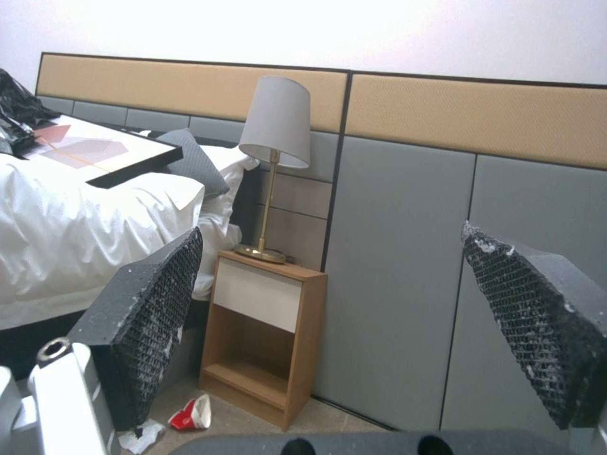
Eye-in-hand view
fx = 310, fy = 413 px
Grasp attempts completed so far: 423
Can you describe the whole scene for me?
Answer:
A bed with white bedding stands beside a small wooden nightstand that holds a lamp with a pale shade. Behind them is a wall of grey panels with a tan band along the top, and some red and white litter lies on the floor. Two dark, textured gripper fingers reach in from the left and right edges.
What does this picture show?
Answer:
It shows a bedroom corner with a bed, a lamp on a nightstand and a panelled wall, seen between the fingers of a gripper.
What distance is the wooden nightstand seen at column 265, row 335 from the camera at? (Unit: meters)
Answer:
About 1.47 meters.
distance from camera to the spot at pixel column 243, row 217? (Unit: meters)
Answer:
About 1.53 meters.
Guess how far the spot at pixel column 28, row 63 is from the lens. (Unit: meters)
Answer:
About 2.15 meters.
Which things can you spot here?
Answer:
Bed, pillow, framed picture or board, lamp, nightstand, wall panels, litter, gripper fingers
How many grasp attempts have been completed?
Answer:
423 grasp attempts
